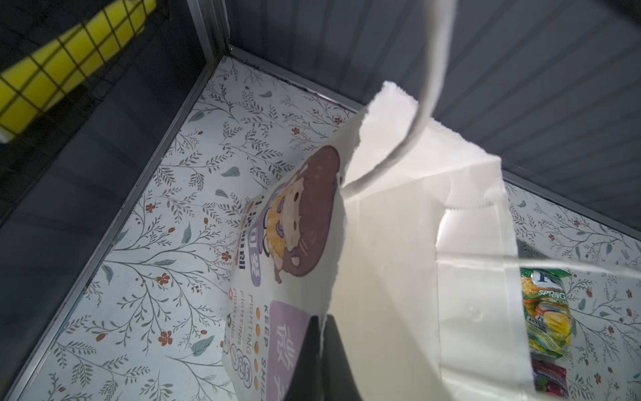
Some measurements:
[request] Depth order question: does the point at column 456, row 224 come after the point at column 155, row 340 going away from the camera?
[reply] nope
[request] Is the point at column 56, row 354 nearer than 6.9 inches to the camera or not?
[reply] nope
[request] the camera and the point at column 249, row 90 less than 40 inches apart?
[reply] yep
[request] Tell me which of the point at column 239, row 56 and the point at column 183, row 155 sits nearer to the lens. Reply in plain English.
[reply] It's the point at column 183, row 155.
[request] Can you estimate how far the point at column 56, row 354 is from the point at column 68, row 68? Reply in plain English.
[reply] Straight line: 14.9 inches.
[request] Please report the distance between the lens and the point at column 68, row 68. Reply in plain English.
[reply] I'd say 4.1 inches.
